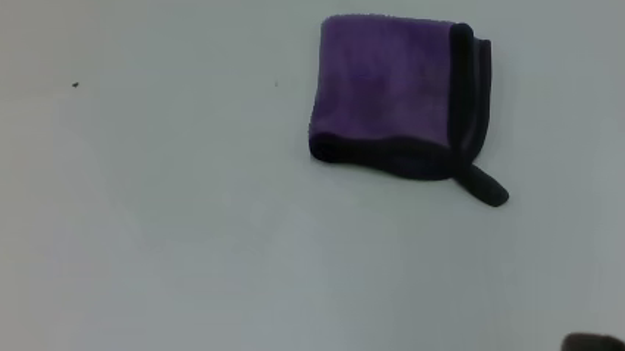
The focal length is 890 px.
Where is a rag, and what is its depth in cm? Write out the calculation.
Position in the image: (397, 94)
Opposite edges: (315, 95), (489, 116)
Apparent size = √((489 - 315)² + (116 - 95)²) = 175 px
Actual size ≈ 11.2 cm
Distance = focal length × actual size / apparent size = 890 × 11.2 / 175 = 57.0 cm
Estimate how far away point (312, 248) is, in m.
0.528
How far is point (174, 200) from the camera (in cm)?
54.5
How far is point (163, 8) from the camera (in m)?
0.630
